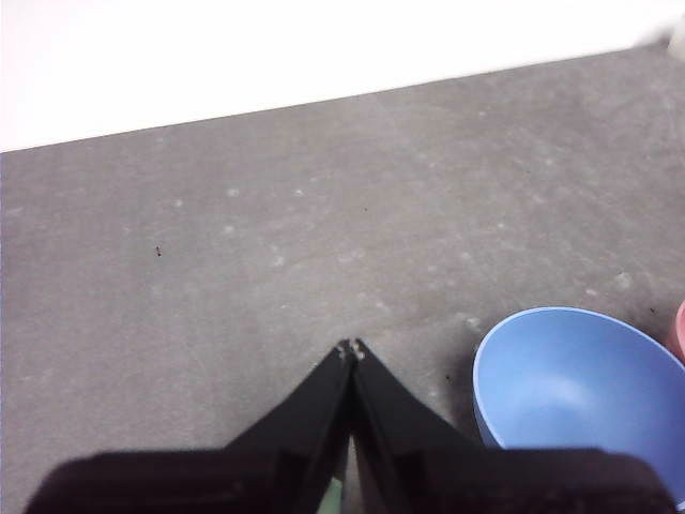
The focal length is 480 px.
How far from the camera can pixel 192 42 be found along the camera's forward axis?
2.183 ft

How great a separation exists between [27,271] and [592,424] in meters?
0.555

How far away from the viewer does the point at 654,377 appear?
35.5 cm

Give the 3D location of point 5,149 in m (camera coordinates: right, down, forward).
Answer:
(-0.477, -0.150, 0.674)

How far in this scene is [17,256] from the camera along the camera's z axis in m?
0.530

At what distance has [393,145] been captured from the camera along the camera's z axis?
0.697 meters

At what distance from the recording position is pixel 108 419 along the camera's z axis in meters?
0.390

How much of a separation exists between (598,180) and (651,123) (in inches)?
7.89

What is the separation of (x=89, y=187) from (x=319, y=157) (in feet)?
0.978

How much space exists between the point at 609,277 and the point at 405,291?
0.211 metres

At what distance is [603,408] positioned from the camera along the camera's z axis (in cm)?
37.8

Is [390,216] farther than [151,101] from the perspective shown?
No

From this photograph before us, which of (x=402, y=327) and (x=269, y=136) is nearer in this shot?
(x=402, y=327)

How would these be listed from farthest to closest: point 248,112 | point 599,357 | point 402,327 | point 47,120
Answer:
1. point 248,112
2. point 47,120
3. point 402,327
4. point 599,357

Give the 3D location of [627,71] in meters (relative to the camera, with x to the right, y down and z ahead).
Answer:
(0.498, -0.336, 0.878)

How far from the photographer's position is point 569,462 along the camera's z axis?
0.055 metres

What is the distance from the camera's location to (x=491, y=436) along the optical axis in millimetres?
303
